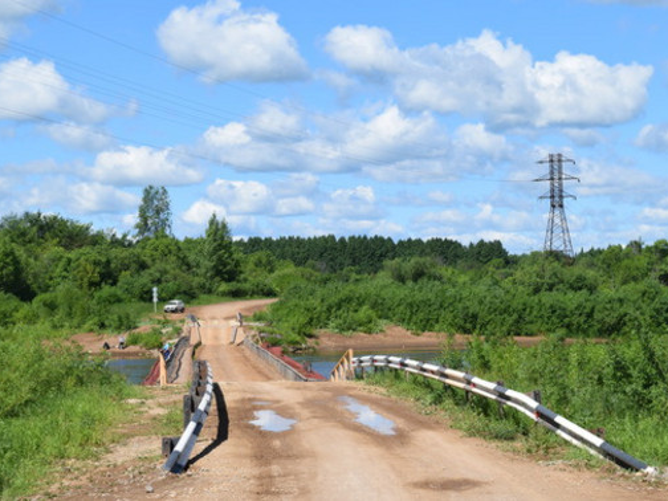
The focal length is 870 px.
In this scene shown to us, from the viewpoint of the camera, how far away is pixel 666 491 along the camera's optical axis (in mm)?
10593

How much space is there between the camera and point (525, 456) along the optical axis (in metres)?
13.1

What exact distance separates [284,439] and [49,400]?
25.6 ft

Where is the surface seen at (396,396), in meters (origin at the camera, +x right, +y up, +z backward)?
(1.53, -3.57, -21.27)

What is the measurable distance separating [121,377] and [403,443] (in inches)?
554

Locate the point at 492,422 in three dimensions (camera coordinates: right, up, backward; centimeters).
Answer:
(284, -309, -1574)

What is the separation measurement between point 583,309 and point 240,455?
70090 mm

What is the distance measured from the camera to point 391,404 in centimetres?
1954

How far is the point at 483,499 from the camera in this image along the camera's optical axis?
33.7 feet

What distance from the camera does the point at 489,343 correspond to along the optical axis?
30.4m

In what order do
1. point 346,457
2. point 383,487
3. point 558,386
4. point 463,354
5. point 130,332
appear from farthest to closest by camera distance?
point 130,332
point 463,354
point 558,386
point 346,457
point 383,487

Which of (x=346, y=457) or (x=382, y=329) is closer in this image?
(x=346, y=457)

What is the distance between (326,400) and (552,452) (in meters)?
7.82

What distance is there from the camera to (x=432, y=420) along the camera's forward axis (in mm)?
16870

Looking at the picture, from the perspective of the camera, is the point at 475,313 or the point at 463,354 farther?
the point at 475,313

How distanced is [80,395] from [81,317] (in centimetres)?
5534

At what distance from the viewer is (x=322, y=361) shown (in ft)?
201

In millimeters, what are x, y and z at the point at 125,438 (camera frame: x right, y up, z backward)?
(-3748, -3368, -15508)

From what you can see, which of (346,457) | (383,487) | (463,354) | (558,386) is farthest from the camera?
(463,354)

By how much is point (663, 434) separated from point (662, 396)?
2.08 m

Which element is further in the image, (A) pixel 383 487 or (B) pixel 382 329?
(B) pixel 382 329

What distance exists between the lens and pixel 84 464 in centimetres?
1302

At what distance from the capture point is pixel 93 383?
23729mm
